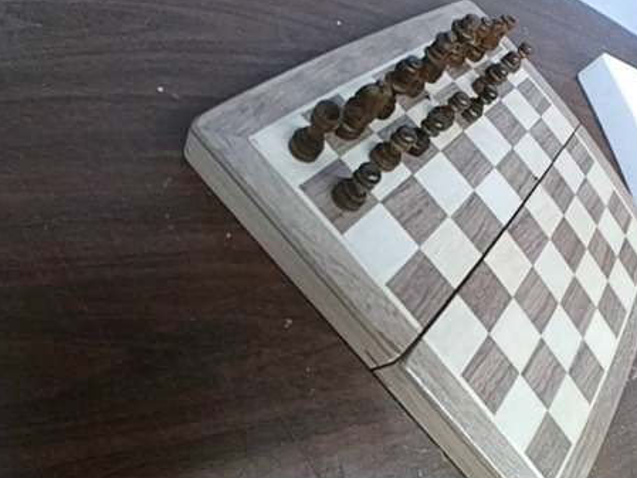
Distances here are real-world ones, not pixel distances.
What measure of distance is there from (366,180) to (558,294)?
152 millimetres

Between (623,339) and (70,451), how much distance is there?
33.8 centimetres

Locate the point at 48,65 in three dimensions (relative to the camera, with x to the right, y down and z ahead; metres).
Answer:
(-0.143, -0.095, 0.218)

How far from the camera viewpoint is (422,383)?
20.5 cm

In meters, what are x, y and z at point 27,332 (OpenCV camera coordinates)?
(-0.121, 0.037, 0.171)

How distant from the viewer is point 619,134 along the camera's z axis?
41.2cm

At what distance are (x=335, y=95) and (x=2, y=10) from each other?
20.5 cm

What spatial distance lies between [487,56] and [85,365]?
1.097 ft

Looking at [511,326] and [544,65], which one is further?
[544,65]

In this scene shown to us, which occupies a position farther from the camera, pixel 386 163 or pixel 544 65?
pixel 544 65

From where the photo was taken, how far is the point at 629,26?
2.200ft

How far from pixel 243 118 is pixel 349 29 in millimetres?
145

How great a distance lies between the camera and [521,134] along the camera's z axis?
310 mm

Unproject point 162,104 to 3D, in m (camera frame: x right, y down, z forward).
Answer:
(-0.082, -0.071, 0.236)

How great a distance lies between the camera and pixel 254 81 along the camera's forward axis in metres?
0.266

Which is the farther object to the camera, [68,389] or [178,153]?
[178,153]

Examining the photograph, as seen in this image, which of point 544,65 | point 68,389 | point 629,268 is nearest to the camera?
point 68,389

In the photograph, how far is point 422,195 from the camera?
24.8cm

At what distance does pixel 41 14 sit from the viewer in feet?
0.744

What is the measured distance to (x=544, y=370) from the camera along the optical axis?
0.239 metres

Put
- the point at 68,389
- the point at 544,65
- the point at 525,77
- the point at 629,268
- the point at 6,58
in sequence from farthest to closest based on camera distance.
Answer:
the point at 544,65 > the point at 525,77 > the point at 629,268 > the point at 6,58 > the point at 68,389

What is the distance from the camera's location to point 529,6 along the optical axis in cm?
47.5

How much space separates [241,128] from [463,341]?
148 mm
